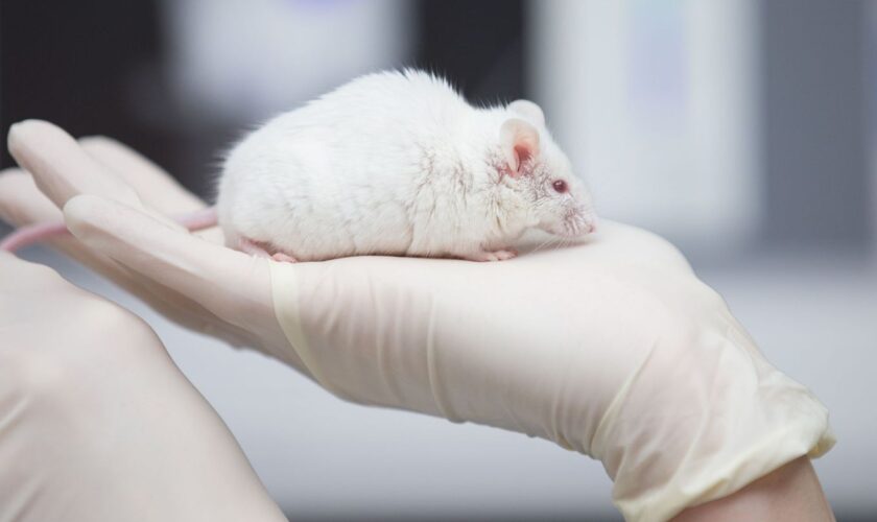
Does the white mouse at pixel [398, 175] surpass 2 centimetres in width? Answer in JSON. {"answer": true}
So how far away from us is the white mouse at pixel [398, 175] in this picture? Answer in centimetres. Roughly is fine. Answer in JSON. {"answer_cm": 33}
